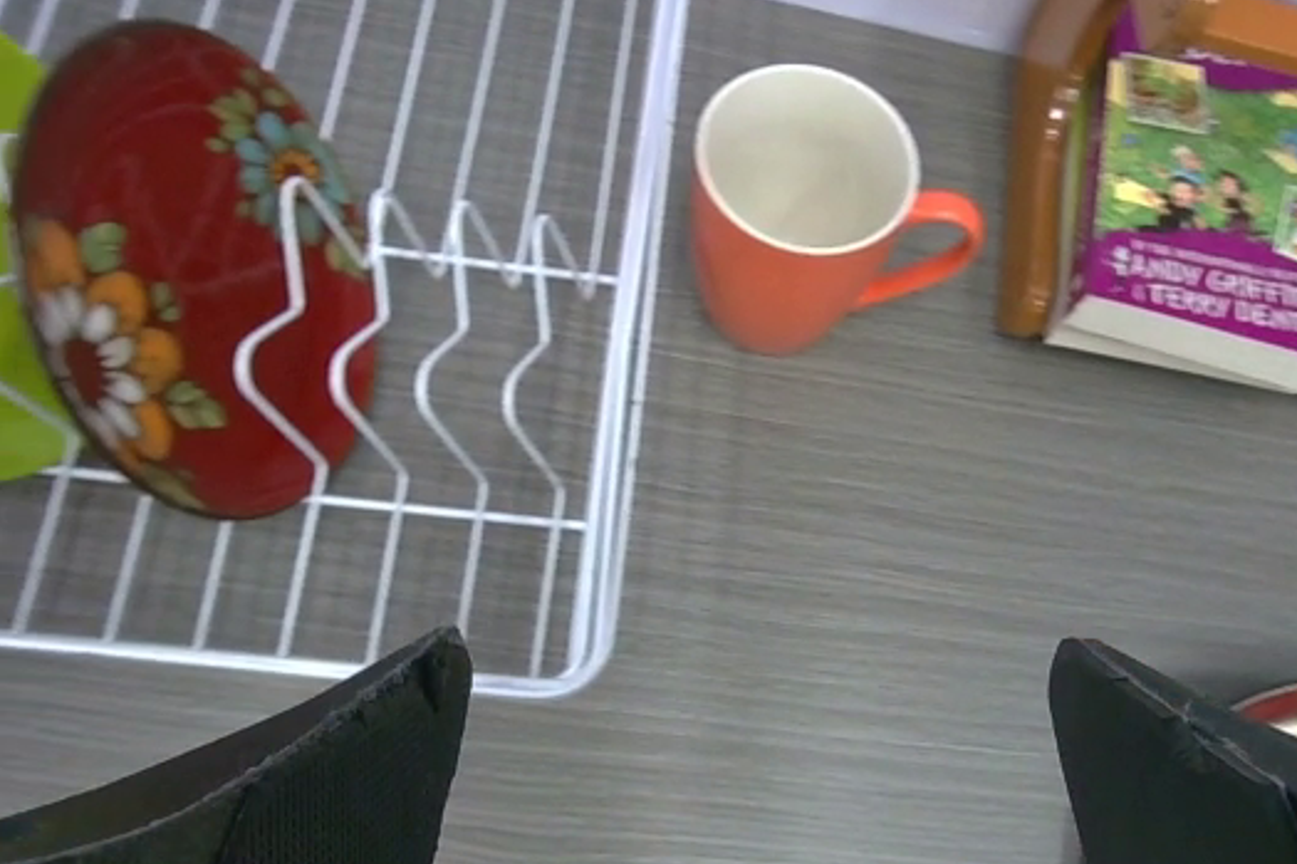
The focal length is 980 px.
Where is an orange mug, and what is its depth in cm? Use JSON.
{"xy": [808, 191], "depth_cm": 41.6}
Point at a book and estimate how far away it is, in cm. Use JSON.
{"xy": [1221, 231], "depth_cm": 40.8}
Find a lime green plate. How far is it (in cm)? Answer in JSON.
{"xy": [33, 441], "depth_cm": 33.9}
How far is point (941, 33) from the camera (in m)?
0.506
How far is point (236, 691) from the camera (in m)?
0.360
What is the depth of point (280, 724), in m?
0.106
